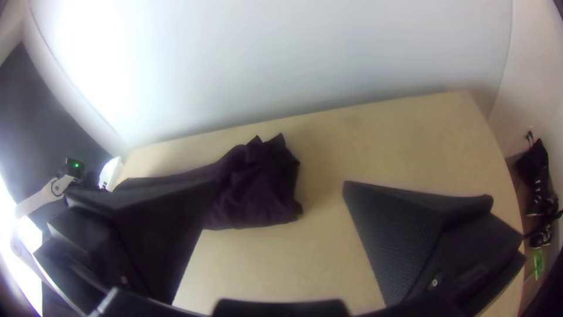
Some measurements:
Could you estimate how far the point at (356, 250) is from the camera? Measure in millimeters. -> It's roughly 245 millimeters from the lens.
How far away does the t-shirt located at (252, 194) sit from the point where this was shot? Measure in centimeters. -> Its depth is about 31.6 centimeters.
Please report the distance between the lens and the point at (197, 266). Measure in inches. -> Close to 12.0 inches.
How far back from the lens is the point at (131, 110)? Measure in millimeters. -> That's 725 millimeters.
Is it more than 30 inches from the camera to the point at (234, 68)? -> No.
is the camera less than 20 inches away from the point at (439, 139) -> Yes.
